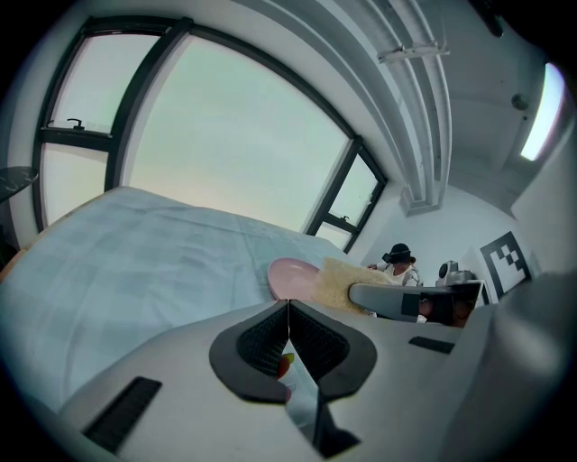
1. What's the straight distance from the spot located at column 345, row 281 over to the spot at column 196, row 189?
1022 mm.
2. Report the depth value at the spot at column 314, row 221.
1375 mm.
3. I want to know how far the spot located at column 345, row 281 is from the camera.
155 mm.
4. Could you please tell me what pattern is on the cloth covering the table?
A faint check pattern
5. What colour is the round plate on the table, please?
Pink
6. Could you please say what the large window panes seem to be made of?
Frosted glass
